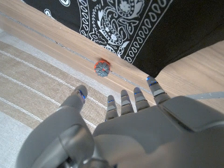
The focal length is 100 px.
**Question:** What's the actual width across the strawberry @ (102, 68)? Give it in cm. Answer in JSON.
**Answer:** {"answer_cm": 4.1}

